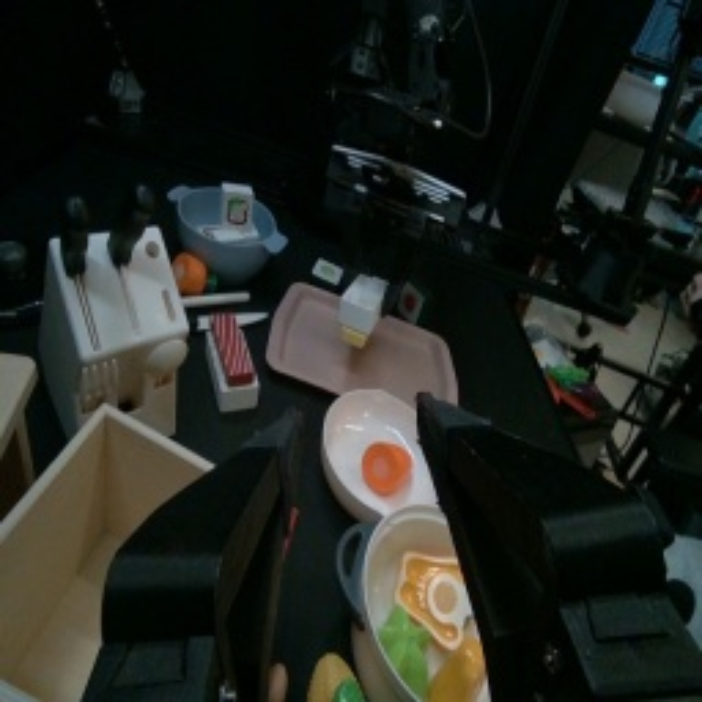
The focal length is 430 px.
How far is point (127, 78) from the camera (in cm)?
79.3
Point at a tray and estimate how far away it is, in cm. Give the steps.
Pixel: (401, 360)
Edges: (272, 320), (456, 391)
Size in the image = sqrt((456 - 272)^2 + (391 - 320)^2) = 197 px
Real size: about 22.7 cm
Distance from the camera = focal length * real size / size in the image = 430 * 22.7 / 197 = 49.5 cm
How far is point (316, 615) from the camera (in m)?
0.314
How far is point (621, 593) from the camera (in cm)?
7.2
